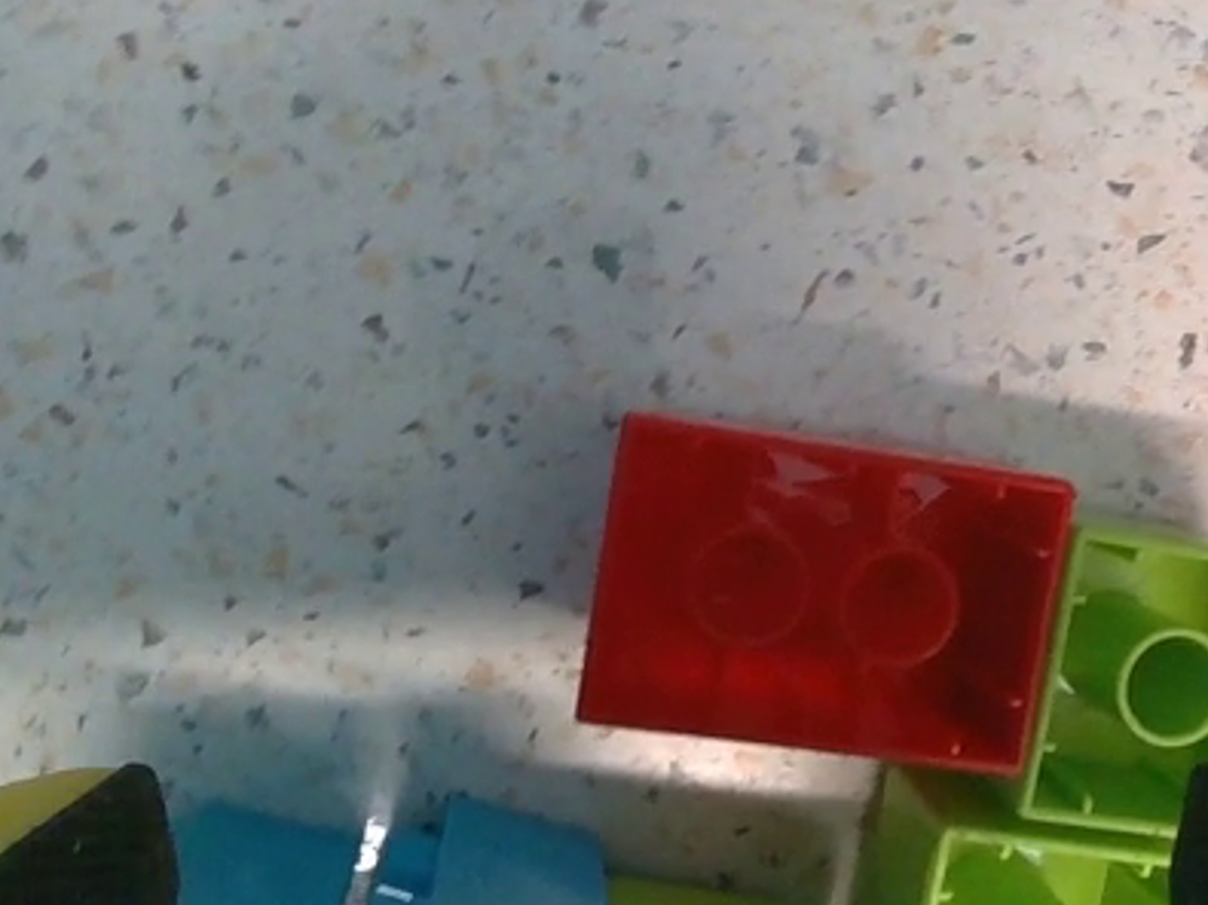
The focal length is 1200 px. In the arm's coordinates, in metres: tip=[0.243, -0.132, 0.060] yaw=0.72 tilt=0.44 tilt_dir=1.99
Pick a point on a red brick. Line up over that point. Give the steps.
Red brick: at (827, 585)
Going straight down, the gripper lands at: (637, 720)
Offset right in the picture ≈ 0.020 m
Offset up in the picture ≈ 0.013 m
Picture right, in the arm's axes = (cos(yaw), sin(yaw)) = (cos(0.72), sin(0.72)) = (0.752, 0.659)
Picture up, in the arm's axes = (-sin(yaw), cos(yaw)) = (-0.659, 0.752)
Move = offset right * picture right + offset up * picture up = 0.020 * (0.752, 0.659) + 0.013 * (-0.659, 0.752) = (0.006, 0.023) m
Target = tip + move = (0.243, -0.132) + (0.006, 0.023) = (0.249, -0.109) m
Length of the move = sqrt(0.006^2 + 0.023^2) = 0.024 m
Lined up to begin with (within 0.02 m)? 0.024 >= 0.02, so no
